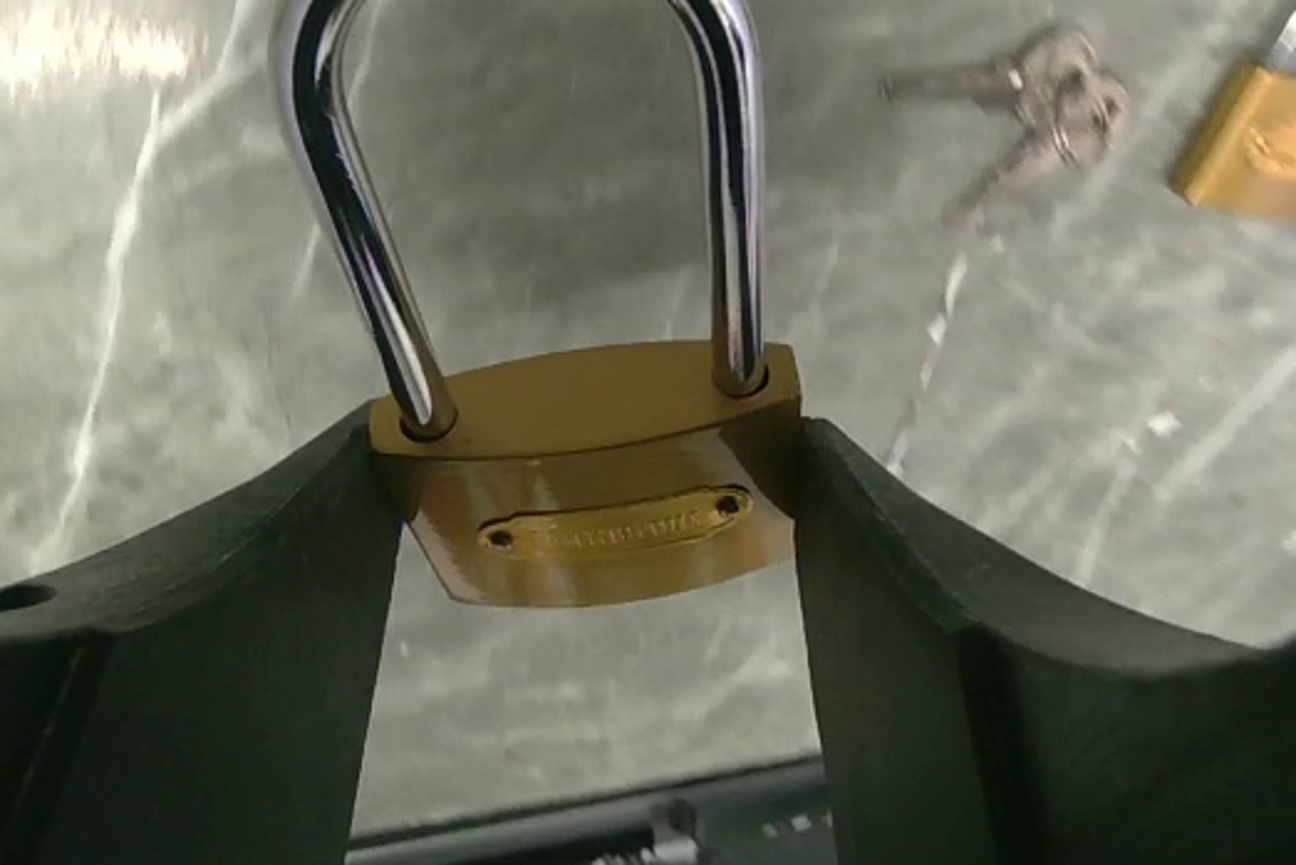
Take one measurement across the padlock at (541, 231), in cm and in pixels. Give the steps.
True size ≈ 4.8 cm
Edges: (341, 257), (758, 203)
Size in pixels = √((758 − 341)² + (257 − 203)²) = 420 px
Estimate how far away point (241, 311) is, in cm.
17.9
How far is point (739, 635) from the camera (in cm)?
27.4
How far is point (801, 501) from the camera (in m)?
0.141
